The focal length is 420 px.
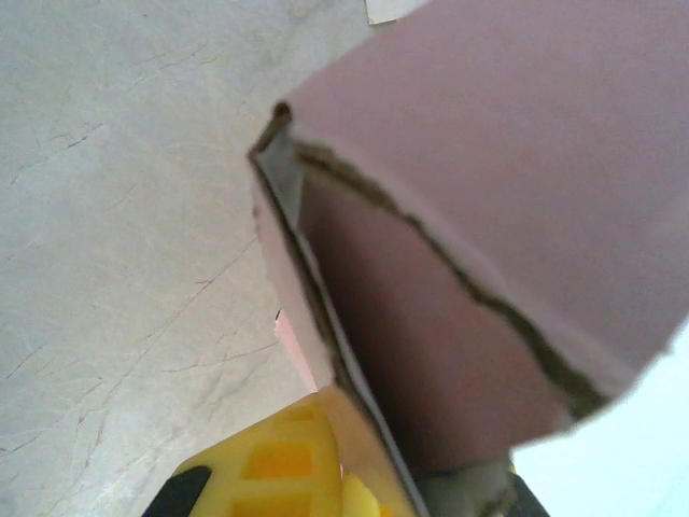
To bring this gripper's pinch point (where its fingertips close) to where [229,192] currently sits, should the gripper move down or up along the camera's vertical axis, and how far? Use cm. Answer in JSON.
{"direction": "up", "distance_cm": 6.9}

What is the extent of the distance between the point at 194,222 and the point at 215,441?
0.352 ft

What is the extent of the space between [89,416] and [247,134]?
14.6cm

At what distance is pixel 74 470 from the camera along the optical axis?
0.167m

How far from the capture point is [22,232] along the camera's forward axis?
0.155m

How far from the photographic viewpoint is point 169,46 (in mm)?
189

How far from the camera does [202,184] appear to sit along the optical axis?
200 millimetres

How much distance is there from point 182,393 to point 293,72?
17.7 centimetres

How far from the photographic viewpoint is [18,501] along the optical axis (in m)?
0.155

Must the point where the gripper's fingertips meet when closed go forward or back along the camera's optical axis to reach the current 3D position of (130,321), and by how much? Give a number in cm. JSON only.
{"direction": "forward", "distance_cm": 8.7}

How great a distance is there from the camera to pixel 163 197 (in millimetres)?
188

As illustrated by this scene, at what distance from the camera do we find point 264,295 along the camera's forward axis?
0.735 feet

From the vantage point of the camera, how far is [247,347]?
8.56 inches

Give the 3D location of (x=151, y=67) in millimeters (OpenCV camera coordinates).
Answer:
(-82, -84, 184)

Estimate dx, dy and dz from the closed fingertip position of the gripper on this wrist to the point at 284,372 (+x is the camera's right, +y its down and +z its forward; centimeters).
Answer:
(-3.0, 2.7, 14.0)

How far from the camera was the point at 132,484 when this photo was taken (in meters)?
0.181

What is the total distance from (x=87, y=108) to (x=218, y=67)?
0.065 meters

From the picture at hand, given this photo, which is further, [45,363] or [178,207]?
[178,207]

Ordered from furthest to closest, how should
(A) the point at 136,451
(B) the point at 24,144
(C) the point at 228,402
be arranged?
(C) the point at 228,402 → (A) the point at 136,451 → (B) the point at 24,144

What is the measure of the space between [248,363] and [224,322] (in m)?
0.026

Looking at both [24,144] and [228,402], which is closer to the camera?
[24,144]

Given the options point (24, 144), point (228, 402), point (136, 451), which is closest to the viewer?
point (24, 144)

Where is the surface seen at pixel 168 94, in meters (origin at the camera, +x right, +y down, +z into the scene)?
(-0.076, -0.075, 0.189)

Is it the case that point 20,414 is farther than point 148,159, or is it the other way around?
point 148,159

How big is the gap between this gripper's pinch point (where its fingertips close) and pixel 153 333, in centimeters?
12.5

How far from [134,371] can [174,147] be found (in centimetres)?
10.1

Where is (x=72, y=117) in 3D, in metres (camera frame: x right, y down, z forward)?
(-0.104, -0.056, 0.164)
